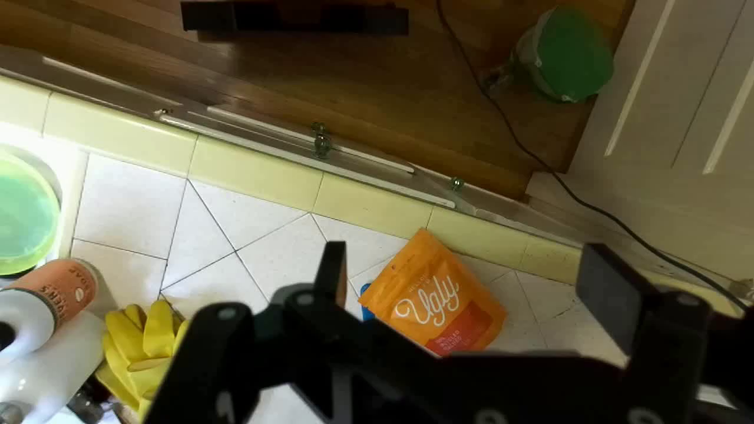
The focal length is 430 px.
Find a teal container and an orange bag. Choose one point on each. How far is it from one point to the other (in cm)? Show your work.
Teal container: at (30, 206), depth ~ 54.6 cm
Orange bag: at (427, 298), depth ~ 55.6 cm
Gap in the image plane ~ 51.6 cm
Depth gap = 55.6 - 54.6 = 1.0 cm
Straight-line distance = sqrt(gap in the image plane**2 + depth gap**2) = sqrt(51.6**2 + 1.0**2) = 51.6 cm
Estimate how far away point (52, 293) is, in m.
0.46
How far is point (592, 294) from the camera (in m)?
0.15
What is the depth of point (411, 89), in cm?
141.2
